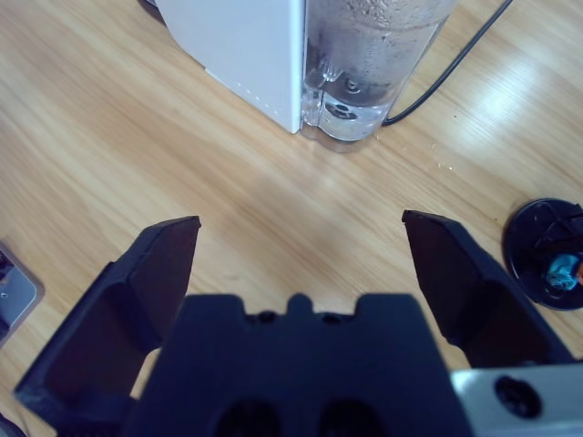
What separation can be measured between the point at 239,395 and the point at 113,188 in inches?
11.67

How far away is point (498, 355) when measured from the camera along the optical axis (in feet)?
0.233

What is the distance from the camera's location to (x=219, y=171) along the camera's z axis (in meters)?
0.275

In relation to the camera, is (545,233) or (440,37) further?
(440,37)

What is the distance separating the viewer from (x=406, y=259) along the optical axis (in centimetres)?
26.3

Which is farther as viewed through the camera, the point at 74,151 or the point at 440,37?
the point at 440,37

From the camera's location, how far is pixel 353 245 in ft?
0.866

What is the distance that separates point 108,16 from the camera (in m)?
0.310

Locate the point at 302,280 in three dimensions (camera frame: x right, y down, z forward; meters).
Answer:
(0.004, 0.047, 0.256)

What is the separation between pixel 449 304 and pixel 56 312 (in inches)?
12.52

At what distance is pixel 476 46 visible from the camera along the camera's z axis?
311 mm

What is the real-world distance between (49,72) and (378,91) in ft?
1.189

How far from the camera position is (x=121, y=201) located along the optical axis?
0.267 m

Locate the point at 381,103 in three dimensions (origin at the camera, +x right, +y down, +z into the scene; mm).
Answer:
(64, -100, 212)

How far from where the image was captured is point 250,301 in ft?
0.824

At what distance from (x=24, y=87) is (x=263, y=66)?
29.3 cm

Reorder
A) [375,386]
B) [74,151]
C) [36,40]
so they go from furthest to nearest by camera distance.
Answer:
1. [36,40]
2. [74,151]
3. [375,386]

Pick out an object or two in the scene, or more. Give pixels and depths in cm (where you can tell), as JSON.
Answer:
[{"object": "capsule", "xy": [565, 271], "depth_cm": 22.3}, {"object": "black cable", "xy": [455, 64]}]
